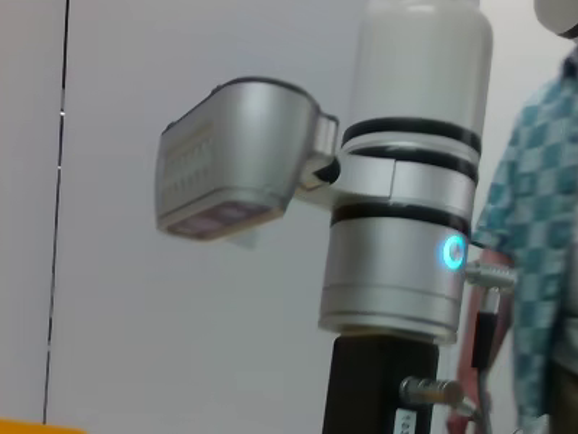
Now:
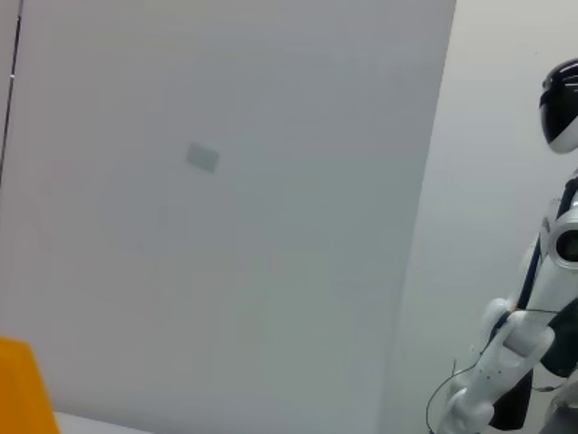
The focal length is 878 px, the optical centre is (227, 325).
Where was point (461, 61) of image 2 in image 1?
[497, 112]
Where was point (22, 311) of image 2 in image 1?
[82, 397]
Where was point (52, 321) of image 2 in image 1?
[111, 405]
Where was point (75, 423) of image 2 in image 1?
out of view
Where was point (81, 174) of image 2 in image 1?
[129, 261]
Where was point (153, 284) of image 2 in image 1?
[205, 360]
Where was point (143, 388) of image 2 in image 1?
out of view
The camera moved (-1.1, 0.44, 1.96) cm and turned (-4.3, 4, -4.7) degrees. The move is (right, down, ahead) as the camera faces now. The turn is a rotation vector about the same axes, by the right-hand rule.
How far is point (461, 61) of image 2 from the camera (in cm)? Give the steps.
Match in image 1: (497, 112)
Lens distortion: small
Without the rotation = (497, 112) rotated by (4.3, -4, 4.7) degrees = (455, 66)
Shift in x = 455 − 461 = -6 px, too small to triangulate
Depth ≈ 241.5 cm
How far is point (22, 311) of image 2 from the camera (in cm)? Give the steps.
Match in image 1: (82, 397)
Lens distortion: small
Without the rotation = (82, 397) rotated by (4.3, -4, 4.7) degrees = (16, 317)
Shift in x = 16 − 22 = -6 px, too small to triangulate
Depth ≈ 86.8 cm
